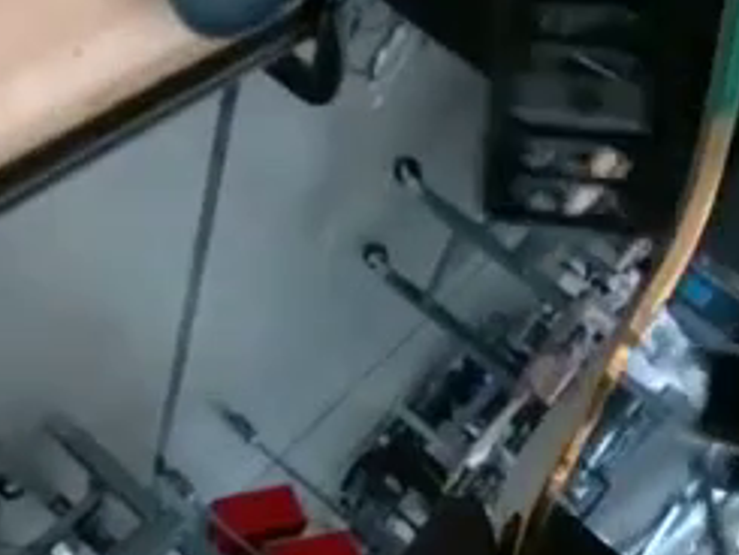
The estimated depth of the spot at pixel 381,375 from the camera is five hundred thirty-four centimetres.
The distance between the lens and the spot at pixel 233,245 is three hundred twenty-five centimetres.
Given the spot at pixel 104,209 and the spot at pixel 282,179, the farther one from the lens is the spot at pixel 282,179.
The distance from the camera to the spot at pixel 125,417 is three hundred forty-four centimetres.
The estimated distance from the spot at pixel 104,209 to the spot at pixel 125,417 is one hundred twenty centimetres.
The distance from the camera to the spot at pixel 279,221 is three hundred forty-two centimetres.
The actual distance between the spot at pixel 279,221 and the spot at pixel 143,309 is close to sixty-three centimetres.
